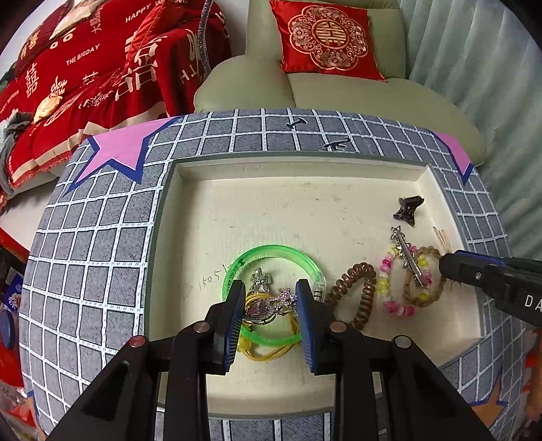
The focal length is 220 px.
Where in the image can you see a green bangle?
(268,253)

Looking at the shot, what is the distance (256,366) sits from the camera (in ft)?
0.44

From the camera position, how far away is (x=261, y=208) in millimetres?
202

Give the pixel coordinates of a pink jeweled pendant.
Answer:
(264, 306)

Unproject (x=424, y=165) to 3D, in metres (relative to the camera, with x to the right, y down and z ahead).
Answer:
(0.186, -0.069, 0.208)

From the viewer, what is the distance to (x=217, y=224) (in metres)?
0.19

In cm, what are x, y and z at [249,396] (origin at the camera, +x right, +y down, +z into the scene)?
(-1.6, 13.0, 12.1)

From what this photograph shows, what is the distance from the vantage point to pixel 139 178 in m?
0.22

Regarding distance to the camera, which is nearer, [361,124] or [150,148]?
[150,148]

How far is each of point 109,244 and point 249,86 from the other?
47.2cm

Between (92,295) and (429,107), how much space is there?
0.98 m

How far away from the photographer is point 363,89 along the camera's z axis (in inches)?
23.05

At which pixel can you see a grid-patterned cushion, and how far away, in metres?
(93, 236), 0.184 metres

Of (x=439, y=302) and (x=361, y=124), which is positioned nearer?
(x=439, y=302)

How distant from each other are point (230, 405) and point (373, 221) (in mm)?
209

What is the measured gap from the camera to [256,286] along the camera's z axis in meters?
0.16

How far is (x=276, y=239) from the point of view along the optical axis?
186 millimetres

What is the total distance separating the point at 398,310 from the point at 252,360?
0.12 m

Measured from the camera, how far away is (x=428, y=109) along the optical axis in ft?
1.78

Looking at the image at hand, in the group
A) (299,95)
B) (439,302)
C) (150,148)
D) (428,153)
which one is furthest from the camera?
(299,95)
